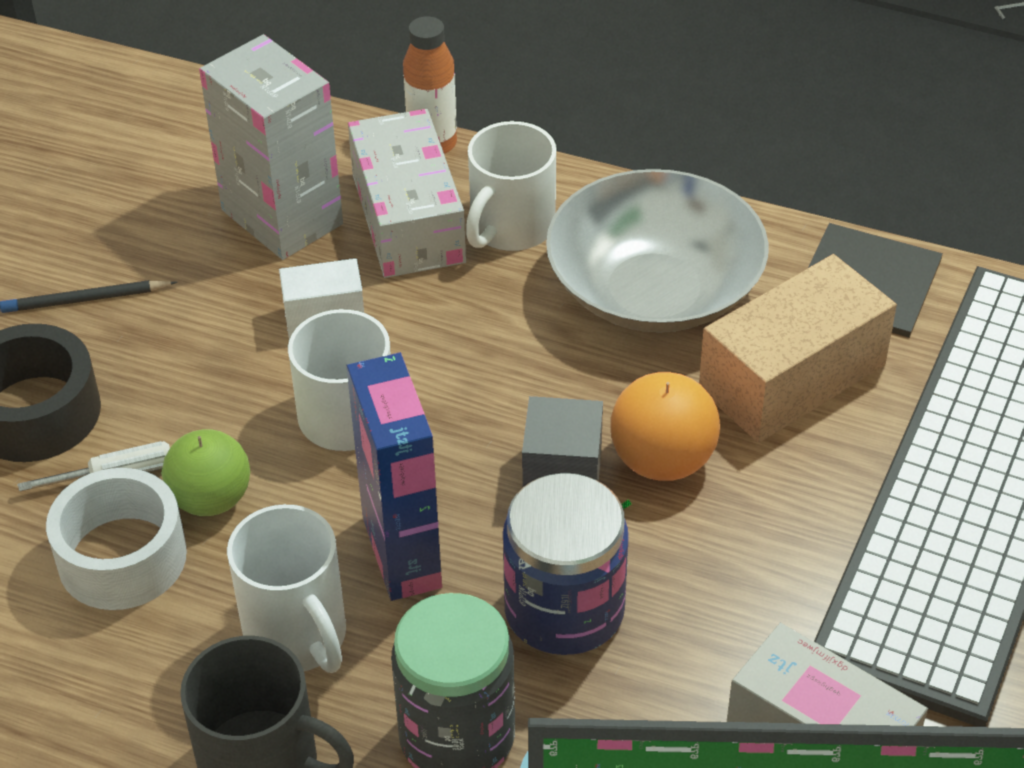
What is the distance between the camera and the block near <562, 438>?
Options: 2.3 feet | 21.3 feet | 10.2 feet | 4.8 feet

4.8 feet

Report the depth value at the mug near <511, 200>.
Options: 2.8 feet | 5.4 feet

5.4 feet

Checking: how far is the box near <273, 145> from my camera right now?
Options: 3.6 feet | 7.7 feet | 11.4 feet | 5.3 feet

5.3 feet

